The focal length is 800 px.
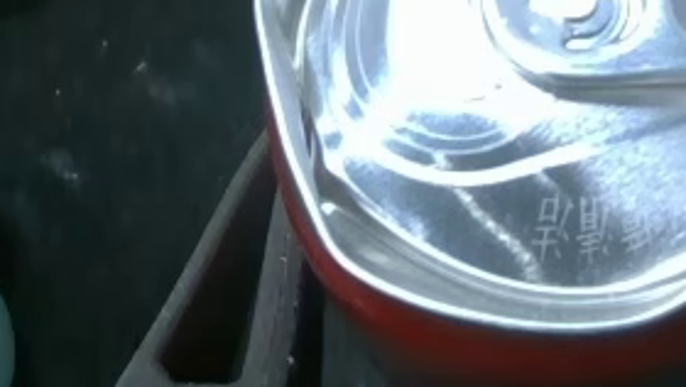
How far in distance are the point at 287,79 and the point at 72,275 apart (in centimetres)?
15.1

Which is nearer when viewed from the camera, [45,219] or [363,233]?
[363,233]

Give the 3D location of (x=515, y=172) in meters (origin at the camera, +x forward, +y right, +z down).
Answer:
(0.079, 0.018, -0.002)

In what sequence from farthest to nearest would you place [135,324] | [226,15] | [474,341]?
[226,15] → [135,324] → [474,341]

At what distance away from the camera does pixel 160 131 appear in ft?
0.76

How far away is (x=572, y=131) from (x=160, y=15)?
0.622 ft

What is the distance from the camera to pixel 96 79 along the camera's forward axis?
0.791 feet

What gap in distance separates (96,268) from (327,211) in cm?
15.2

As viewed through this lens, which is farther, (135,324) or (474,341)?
(135,324)

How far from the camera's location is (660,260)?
2.94 inches

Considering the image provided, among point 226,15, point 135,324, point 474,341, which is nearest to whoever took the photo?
point 474,341

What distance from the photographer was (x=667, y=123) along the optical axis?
0.08 metres

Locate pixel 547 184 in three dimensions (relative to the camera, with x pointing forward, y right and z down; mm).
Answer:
(78, 21, -1)

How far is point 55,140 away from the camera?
0.774 ft

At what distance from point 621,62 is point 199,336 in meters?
0.06

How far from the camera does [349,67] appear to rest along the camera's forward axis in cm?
8.6

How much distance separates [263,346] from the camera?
0.307 feet

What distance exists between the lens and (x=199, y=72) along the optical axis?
0.24 meters

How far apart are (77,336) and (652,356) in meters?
0.17

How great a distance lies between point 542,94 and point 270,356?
0.04 meters

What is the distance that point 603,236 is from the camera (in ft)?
0.25

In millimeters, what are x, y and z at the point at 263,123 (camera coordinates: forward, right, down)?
(228, -21, -20)
